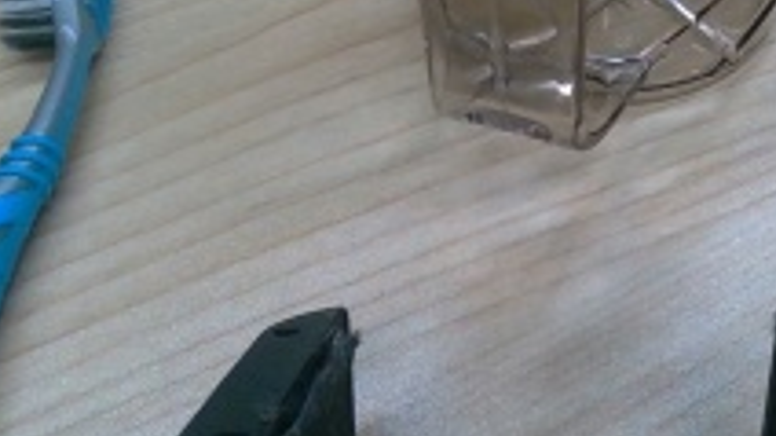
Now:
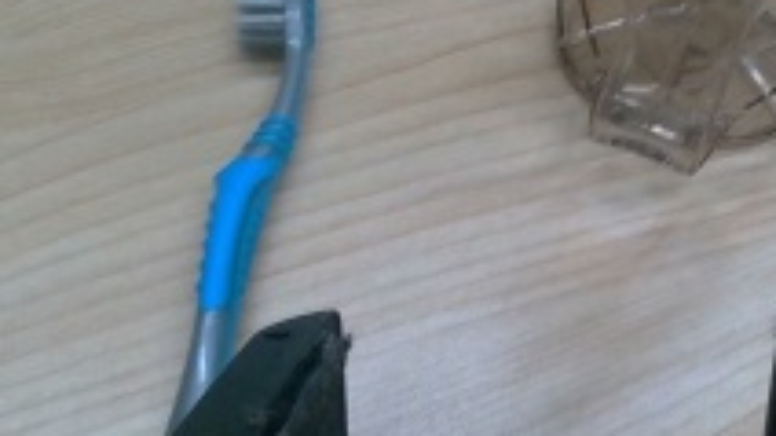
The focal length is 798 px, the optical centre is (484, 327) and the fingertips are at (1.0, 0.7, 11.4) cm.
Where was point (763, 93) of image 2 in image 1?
[686, 20]
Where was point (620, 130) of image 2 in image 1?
[482, 101]
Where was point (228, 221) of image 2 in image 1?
out of view
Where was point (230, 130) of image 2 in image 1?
out of view
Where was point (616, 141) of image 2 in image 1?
[472, 116]
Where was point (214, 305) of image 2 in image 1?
out of view
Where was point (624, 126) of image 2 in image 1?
[487, 95]
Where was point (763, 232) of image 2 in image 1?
[707, 213]
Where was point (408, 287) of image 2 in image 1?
[205, 350]
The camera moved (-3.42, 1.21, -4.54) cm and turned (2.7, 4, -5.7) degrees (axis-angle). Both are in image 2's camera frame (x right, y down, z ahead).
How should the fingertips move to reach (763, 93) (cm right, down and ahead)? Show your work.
Same point in image 1: (686, 20)
Lens distortion: small
Corrected for the turn = (686, 20) rotated by (-2.7, -4, 5.7) degrees = (652, 85)
Shift in x = 652 − 763 = -111 px
Pixels from centre = 652 − 484 = 168 px
Depth = (focal length × move right − pixels from centre × move ahead) / shift = (798 × (-3.42) − 168 × (-4.54)) / (-111) = (-2729.16 − (-762.72)) / (-111) = -1966.44 / (-111) = 17.7 cm
Right of the camera = (x − centre x) × depth / focal length = (763 − 484) × 17.7 / 798 = 6.2 cm
Down from the camera = (y − centre y) × depth / focal length = (93 − 327) × 17.7 / 798 = -5.2 cm
Offset = (right, down, depth) − fingertips = (6.2, -5.2, 17.7) − (1.0, 0.7, 11.4) = (5.2, -5.9, 6.3) cm
Between the fingers? no
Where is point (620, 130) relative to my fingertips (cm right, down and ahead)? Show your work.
Same point in image 1: (482, 101)
Lens distortion: small
Corrected for the turn = (482, 101) rotated by (-2.7, -4, 5.7) degrees = (447, 139)
Shift in x = 447 − 620 = -173 px
Pixels from centre = 447 − 484 = -37 px
Depth = (focal length × move right − pixels from centre × move ahead) / shift = (798 × (-3.42) − (-37) × (-4.54)) / (-173) = (-2729.16 − 167.98) / (-173) = -2897.14 / (-173) = 16.7 cm
Right of the camera = (x − centre x) × depth / focal length = (620 − 484) × 16.7 / 798 = 2.8 cm
Down from the camera = (y − centre y) × depth / focal length = (130 − 327) × 16.7 / 798 = -4.1 cm
Offset = (right, down, depth) − fingertips = (2.8, -4.1, 16.7) − (1.0, 0.7, 11.4) = (1.8, -4.8, 5.3) cm
Between the fingers? no
